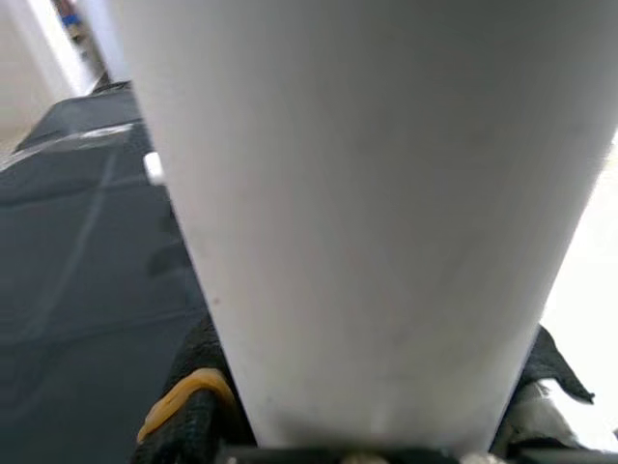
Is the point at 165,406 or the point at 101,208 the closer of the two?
the point at 165,406

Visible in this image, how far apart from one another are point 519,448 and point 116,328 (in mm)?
259

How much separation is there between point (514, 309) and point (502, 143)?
2.5 cm

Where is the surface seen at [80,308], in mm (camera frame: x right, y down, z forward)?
(-166, 57, 276)

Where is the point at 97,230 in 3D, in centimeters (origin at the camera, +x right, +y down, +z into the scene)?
(-19.3, 0.1, 34.6)

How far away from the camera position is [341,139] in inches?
1.50

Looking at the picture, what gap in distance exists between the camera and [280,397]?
2.37 inches

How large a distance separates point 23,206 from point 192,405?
43.5cm

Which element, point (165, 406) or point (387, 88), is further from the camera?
point (165, 406)

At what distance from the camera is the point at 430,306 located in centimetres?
4.8

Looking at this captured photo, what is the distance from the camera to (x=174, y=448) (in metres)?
0.061

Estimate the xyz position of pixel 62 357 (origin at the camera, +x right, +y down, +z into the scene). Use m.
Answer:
(-0.160, 0.081, 0.247)

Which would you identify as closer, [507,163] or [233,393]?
[507,163]

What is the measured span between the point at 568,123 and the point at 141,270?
1.007ft

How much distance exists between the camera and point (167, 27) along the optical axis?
37 mm

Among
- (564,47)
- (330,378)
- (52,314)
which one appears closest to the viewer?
(564,47)

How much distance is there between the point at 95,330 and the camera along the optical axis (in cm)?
26.0

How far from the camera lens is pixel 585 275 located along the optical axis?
22.7 cm

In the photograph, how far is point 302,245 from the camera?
4.5 cm

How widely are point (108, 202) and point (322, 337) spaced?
15.16 inches

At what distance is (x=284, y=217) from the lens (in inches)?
1.71

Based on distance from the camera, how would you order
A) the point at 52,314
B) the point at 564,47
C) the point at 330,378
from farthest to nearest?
the point at 52,314 > the point at 330,378 > the point at 564,47
